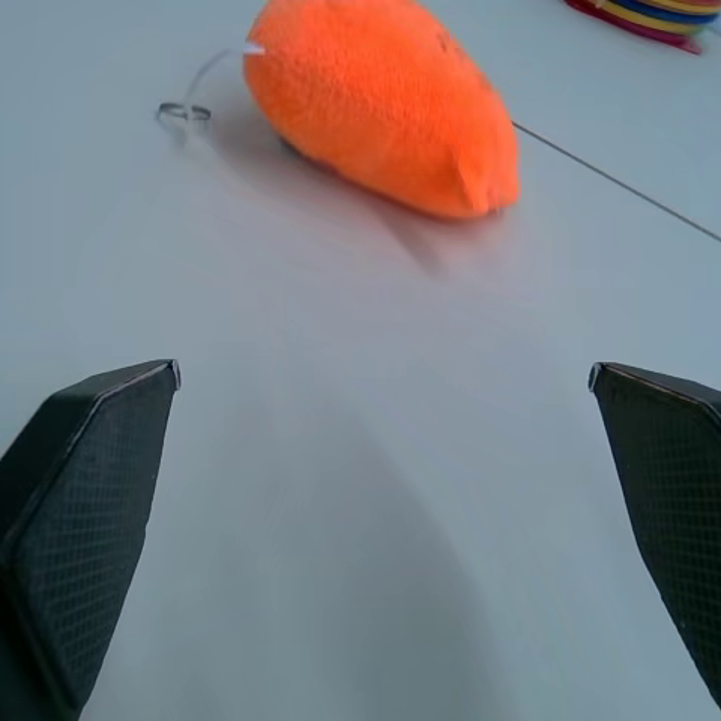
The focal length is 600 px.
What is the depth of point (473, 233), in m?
0.234
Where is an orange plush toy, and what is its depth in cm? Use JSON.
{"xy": [364, 83], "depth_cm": 19.2}
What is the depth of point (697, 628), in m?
0.071
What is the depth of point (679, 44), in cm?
48.7
